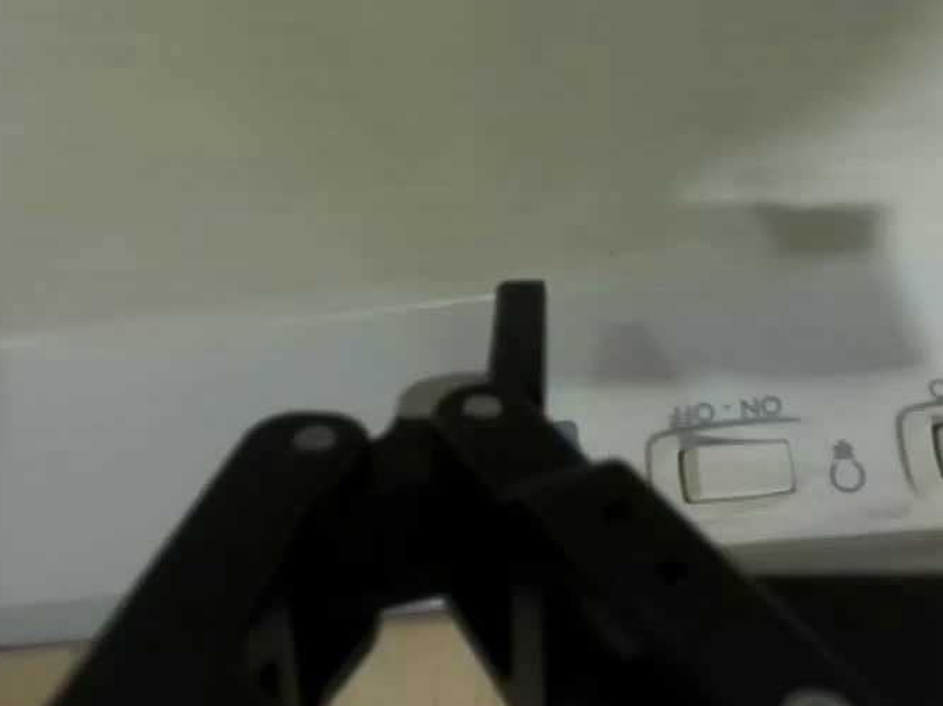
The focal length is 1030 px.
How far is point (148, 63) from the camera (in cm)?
17.5
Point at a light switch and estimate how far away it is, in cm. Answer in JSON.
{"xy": [736, 470], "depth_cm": 19.8}
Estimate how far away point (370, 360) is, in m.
0.218
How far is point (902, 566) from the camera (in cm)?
18.7
